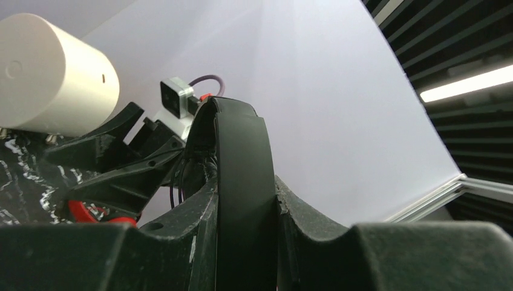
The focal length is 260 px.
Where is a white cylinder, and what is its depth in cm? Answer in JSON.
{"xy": [59, 82], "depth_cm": 51.7}
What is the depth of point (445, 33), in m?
1.998
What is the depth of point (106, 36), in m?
0.860
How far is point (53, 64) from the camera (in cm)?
52.1
